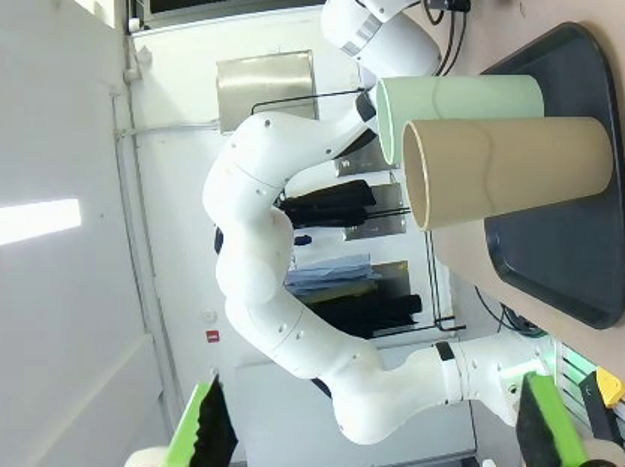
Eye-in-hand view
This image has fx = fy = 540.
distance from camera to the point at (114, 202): 4.03 m
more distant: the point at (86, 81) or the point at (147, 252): The point at (147, 252)
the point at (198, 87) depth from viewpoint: 4.41 m
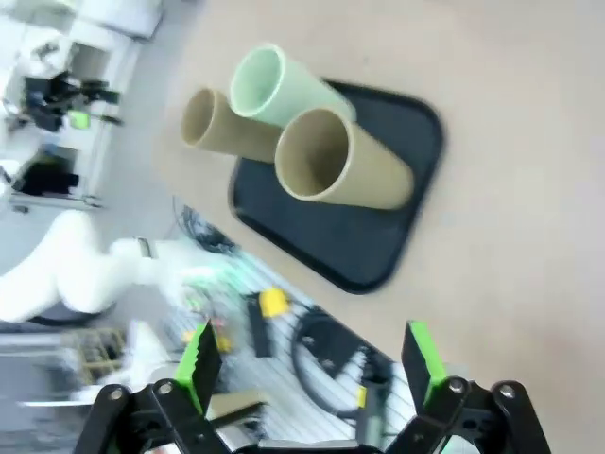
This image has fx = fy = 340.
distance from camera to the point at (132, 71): 3.32 m
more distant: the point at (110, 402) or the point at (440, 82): The point at (440, 82)
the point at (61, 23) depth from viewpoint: 2.46 m
